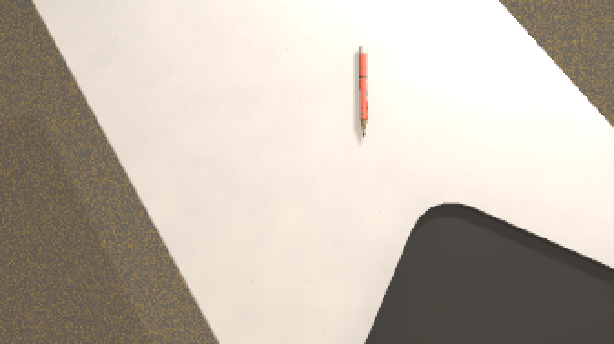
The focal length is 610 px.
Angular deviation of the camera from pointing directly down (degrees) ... 19
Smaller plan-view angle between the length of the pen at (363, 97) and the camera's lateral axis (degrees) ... 89
